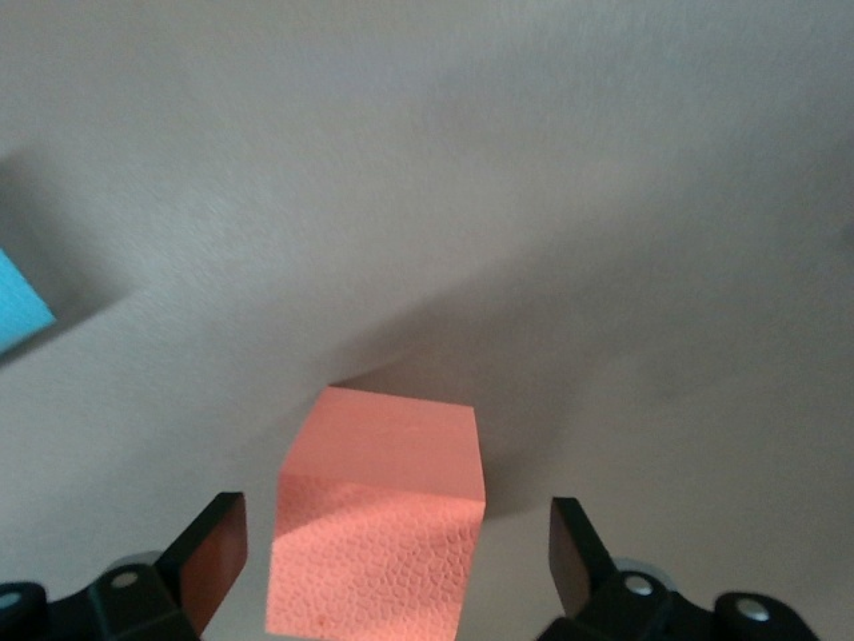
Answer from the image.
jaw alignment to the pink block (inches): 0.1 left / 0.6 up
